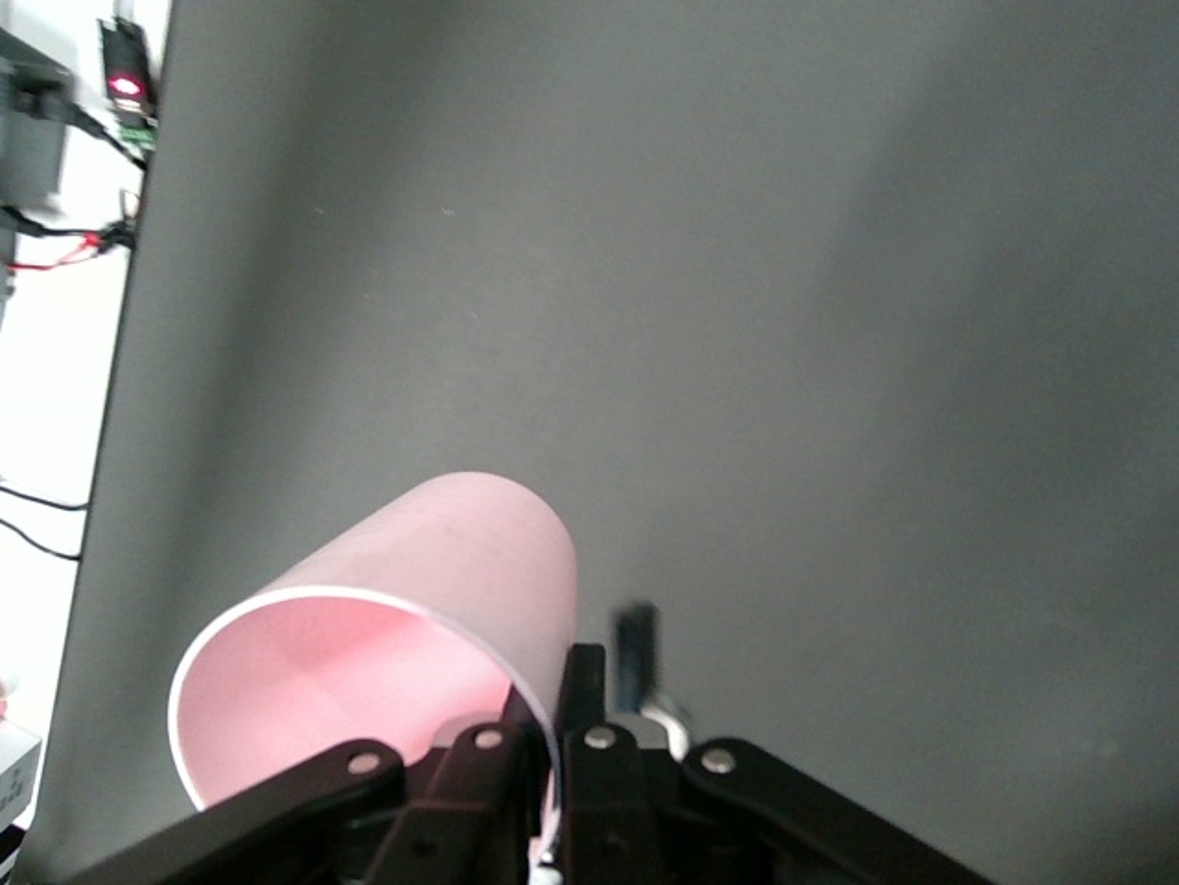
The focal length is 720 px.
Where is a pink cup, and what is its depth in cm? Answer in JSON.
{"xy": [402, 631], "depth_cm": 22.5}
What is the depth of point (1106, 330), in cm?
50.2
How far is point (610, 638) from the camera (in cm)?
68.2
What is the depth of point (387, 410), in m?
0.63
